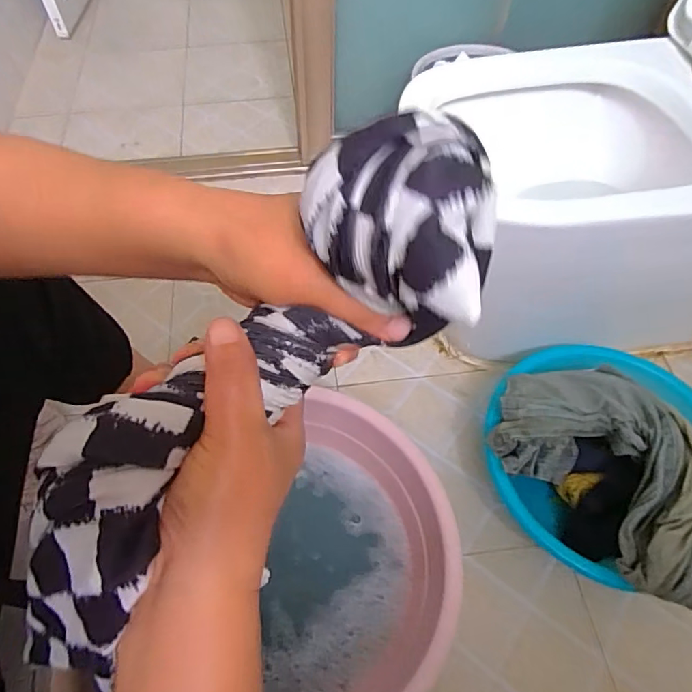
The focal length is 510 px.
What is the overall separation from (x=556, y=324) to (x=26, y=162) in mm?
785

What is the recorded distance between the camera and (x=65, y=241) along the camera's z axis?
0.889ft

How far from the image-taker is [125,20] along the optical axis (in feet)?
5.17

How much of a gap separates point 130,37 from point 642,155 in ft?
5.13

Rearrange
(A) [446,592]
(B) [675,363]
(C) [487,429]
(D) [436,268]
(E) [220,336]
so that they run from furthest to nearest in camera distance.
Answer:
1. (B) [675,363]
2. (C) [487,429]
3. (A) [446,592]
4. (E) [220,336]
5. (D) [436,268]

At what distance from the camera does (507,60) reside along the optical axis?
0.81 metres

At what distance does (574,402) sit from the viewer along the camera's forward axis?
711mm

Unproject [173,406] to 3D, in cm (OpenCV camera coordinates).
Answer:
(-7.2, 2.5, 21.1)

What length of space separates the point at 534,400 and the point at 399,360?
0.28 metres

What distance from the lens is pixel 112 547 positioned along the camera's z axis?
0.20 meters

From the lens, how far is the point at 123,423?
0.678 ft

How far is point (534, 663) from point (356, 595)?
26.7 centimetres

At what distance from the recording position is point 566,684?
700 millimetres

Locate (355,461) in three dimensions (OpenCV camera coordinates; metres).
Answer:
(0.012, 0.168, 0.747)

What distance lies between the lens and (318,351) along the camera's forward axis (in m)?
0.25

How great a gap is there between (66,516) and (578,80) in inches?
35.06

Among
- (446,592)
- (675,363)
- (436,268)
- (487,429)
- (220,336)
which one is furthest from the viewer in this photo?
(675,363)

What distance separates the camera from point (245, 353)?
22.1 centimetres

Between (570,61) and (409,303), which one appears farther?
(570,61)

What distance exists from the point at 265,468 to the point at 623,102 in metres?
0.81

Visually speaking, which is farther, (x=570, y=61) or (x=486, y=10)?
(x=486, y=10)

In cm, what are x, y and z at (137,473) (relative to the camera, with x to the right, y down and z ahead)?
(-8.5, 5.2, 20.5)
